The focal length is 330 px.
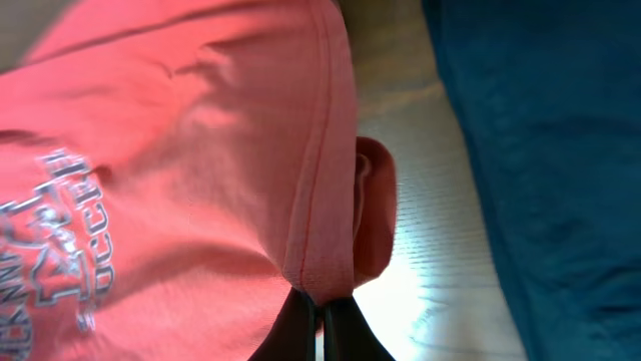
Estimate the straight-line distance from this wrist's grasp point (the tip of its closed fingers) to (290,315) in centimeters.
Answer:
2.8

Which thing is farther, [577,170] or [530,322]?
[530,322]

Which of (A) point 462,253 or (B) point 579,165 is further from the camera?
(A) point 462,253

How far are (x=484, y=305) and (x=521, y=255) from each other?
2.93 inches

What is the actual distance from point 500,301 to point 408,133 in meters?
0.166

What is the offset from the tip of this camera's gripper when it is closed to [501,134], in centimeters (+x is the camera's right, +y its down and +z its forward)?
(12.4, -6.5, 12.2)

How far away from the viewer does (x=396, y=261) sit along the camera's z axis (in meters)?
0.294

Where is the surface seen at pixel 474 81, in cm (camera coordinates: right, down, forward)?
(10.6, -6.6, 21.8)

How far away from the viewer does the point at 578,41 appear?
196 millimetres

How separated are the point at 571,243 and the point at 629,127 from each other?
3.25 inches

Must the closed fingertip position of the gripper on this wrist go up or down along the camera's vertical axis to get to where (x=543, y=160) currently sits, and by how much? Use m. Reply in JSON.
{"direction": "up", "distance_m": 0.047}

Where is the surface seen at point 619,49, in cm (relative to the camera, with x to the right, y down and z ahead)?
(17.9, -7.7, 19.2)

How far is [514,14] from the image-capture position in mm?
202

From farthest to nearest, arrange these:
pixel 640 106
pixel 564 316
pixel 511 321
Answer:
pixel 511 321 > pixel 564 316 > pixel 640 106

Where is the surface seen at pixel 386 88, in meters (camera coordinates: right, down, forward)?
(0.054, -0.071, 0.256)

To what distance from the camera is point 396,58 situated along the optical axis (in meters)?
0.248

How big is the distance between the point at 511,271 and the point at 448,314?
0.078 metres

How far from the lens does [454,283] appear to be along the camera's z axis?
285 mm

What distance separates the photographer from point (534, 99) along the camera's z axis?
0.210m

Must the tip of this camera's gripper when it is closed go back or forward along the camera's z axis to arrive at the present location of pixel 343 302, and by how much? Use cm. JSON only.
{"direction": "back", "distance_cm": 2.2}

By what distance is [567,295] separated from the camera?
0.234m

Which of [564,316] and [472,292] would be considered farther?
[472,292]

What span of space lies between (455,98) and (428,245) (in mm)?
125

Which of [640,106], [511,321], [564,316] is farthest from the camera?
[511,321]

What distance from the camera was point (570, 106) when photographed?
20.7 centimetres

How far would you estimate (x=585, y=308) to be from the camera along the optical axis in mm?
234

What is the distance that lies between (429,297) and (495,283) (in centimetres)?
5.7
